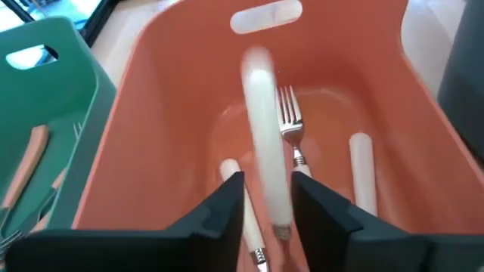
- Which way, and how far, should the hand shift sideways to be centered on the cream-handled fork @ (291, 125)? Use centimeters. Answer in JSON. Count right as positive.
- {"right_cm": 3.4}
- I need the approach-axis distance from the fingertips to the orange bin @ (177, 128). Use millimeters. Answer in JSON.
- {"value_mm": 98}
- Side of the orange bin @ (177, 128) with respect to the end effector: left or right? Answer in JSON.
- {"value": "left"}
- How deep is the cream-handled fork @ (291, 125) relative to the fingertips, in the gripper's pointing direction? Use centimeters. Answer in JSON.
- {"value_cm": 12.7}
